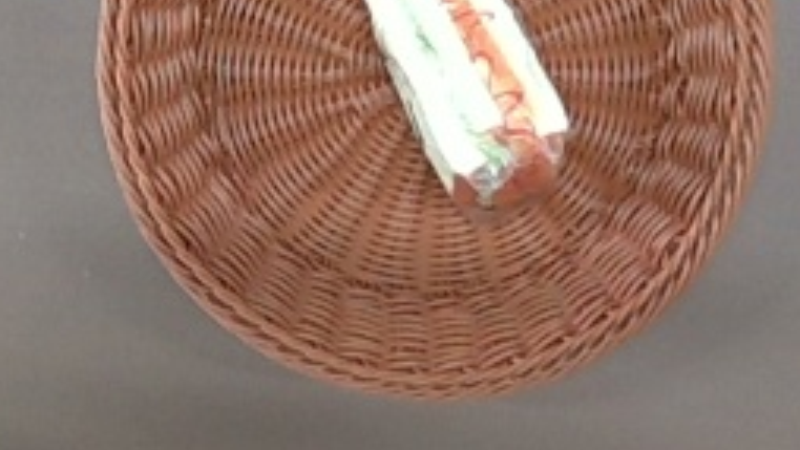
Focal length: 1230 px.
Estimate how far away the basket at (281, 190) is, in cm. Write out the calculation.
Real size ≈ 28.8 cm
Edge pixels: (101, 29), (766, 84)
Size in pixels = √((766 − 101)² + (84 − 29)²) = 667 px
Distance from the camera = focal length × real size ÷ size in pixels = 1230 × 28.8 ÷ 667 = 53.1 cm
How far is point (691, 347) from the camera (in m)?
0.614
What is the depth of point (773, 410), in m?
0.620
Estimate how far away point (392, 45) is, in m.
0.499
